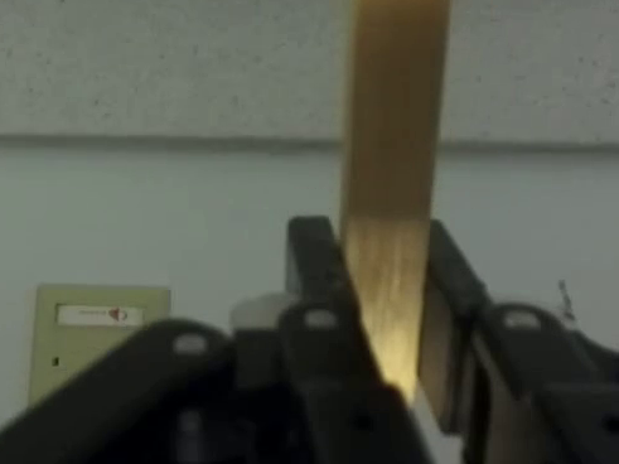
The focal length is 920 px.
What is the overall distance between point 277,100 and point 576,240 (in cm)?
17.4

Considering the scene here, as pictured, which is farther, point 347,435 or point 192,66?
point 192,66

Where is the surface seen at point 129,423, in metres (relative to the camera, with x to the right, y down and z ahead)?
(-0.021, 0.022, 0.105)

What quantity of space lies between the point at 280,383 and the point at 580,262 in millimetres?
415

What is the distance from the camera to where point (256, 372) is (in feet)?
0.411

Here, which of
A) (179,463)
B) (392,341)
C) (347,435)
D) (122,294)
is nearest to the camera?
(347,435)

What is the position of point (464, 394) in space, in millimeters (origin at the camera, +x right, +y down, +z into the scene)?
(22, 23, 138)

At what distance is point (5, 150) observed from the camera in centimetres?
49.8

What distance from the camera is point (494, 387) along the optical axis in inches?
4.84

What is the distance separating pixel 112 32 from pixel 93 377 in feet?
1.349

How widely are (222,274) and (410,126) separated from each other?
363mm

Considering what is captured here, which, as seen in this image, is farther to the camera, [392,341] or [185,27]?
[185,27]

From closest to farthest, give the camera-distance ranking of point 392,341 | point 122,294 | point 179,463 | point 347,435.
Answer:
point 347,435
point 179,463
point 392,341
point 122,294

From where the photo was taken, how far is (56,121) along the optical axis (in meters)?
0.494

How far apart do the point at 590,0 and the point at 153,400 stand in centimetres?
45.3

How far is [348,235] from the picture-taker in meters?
0.147

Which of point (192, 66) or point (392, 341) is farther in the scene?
point (192, 66)

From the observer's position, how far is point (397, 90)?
0.442 feet

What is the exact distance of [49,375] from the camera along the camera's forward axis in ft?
1.563

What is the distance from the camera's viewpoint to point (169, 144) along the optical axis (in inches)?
19.85

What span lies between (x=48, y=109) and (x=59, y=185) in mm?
43

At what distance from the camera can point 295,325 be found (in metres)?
0.129

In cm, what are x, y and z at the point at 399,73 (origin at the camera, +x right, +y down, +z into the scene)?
(1.3, -2.3, 13.3)
